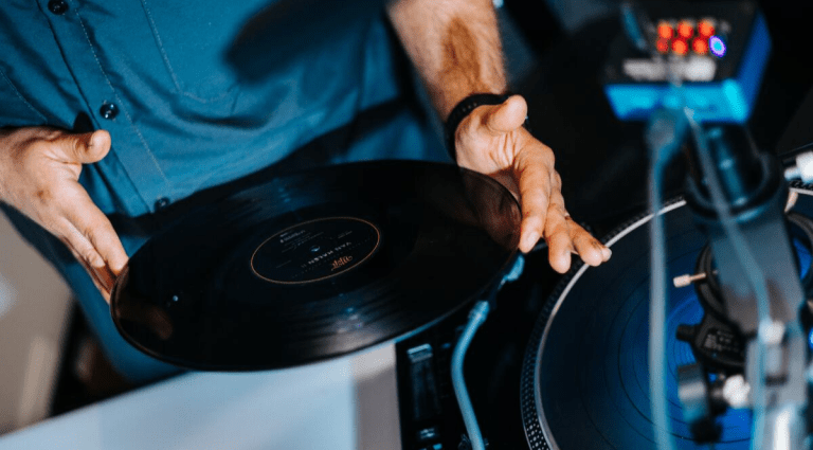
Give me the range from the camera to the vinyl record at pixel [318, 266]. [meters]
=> ~0.763 meters
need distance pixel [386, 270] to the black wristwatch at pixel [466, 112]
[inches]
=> ~9.2 inches
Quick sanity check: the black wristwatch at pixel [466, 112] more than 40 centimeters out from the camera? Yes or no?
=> yes
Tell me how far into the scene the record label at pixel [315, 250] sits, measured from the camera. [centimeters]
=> ~78.0 centimeters
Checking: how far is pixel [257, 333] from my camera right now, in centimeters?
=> ~71.6 centimeters
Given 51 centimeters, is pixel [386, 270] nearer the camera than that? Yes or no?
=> no
